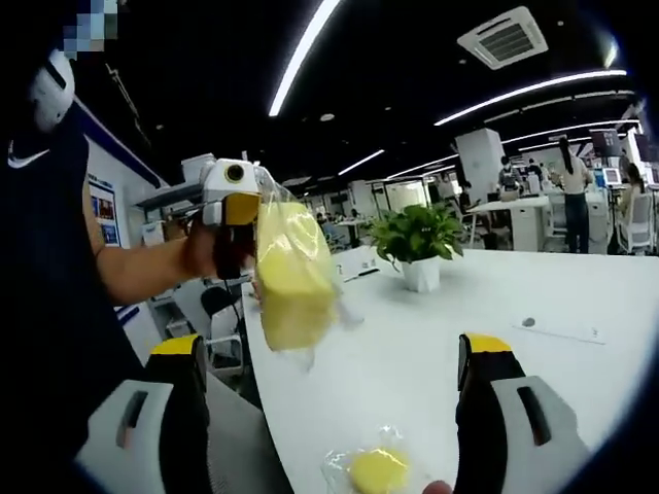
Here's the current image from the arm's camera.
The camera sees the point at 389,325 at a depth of 23.1 inches.
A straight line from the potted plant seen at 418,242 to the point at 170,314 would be 109.3 inches long.
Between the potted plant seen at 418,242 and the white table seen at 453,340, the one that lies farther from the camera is the potted plant.
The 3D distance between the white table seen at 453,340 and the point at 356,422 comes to 11.8 inches.
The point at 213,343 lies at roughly 41.8 inches from the camera.
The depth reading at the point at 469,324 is 18.0 inches.
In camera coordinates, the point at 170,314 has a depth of 79.6 inches.
